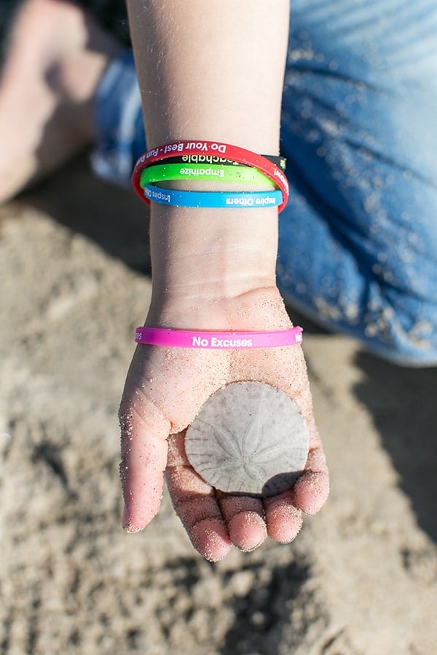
### How far is the red silicone bracelet seen at 212,151 from me, looking through this camera (m)? Roughly is fine. Tell me briefly.
0.39 metres.

### How much distance separates the camera from the pink silicone bracelet seen at 218,338 (m)? Roughly is fine. Tell me briefly.
About 0.38 metres.

### More than 0.7 metres between the camera and the blue silicone bracelet seen at 213,197?
no

### What is the true 3D distance from the blue silicone bracelet seen at 213,197 to the pink silicone bracelet seen at 218,338 (m)? Roughly is fine. Answer in a sentence.
That's roughly 0.06 metres.

